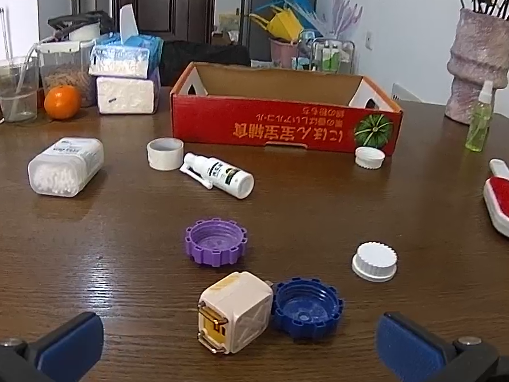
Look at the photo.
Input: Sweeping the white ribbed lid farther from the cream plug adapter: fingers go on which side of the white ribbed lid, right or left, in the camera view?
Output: left
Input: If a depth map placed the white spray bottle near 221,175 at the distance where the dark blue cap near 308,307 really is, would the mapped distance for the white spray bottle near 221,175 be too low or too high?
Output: too low
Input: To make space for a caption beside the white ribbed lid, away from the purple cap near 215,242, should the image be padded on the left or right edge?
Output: right
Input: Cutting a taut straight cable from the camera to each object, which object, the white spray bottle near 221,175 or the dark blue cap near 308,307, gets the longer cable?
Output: the white spray bottle
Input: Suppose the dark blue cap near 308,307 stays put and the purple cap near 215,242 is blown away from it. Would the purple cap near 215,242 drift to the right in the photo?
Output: no
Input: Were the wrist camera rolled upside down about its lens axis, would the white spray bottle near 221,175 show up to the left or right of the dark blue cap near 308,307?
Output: right
